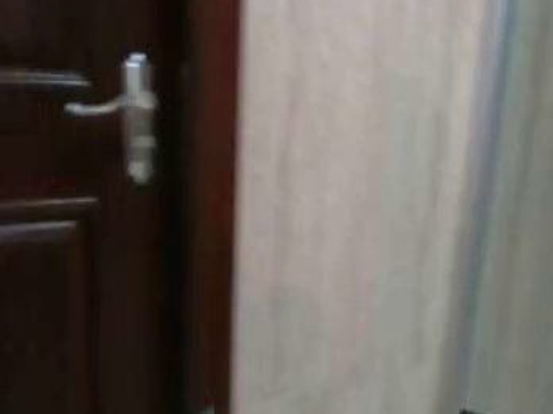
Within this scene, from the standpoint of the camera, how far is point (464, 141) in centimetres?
92.4

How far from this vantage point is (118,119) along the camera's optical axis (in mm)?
753

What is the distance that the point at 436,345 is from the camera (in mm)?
974

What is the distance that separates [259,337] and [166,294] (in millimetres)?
153

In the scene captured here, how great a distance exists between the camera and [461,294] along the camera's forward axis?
0.947 meters

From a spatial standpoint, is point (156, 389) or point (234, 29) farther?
point (156, 389)

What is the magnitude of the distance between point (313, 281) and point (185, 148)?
0.857 feet

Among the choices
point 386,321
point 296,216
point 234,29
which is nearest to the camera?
point 234,29

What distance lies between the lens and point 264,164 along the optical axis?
2.510ft

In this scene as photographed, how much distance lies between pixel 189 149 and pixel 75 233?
0.633 feet

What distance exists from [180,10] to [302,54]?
177mm

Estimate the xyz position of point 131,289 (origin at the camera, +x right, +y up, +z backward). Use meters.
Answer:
(-0.221, -0.096, -0.799)

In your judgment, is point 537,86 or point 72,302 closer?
point 72,302

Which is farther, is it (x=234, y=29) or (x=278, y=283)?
(x=278, y=283)

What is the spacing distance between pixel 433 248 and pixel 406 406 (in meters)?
0.242

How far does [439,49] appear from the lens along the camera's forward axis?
2.847 ft

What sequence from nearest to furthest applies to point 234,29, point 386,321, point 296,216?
point 234,29, point 296,216, point 386,321

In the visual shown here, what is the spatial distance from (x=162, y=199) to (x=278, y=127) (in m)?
0.192

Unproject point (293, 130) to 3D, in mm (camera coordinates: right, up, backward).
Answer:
(27, 84, -776)

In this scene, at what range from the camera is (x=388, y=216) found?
2.876ft

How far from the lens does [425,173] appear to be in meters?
0.896

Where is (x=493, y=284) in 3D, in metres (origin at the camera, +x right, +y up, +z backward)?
(0.400, -0.107, -0.912)

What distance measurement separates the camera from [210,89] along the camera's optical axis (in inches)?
27.50
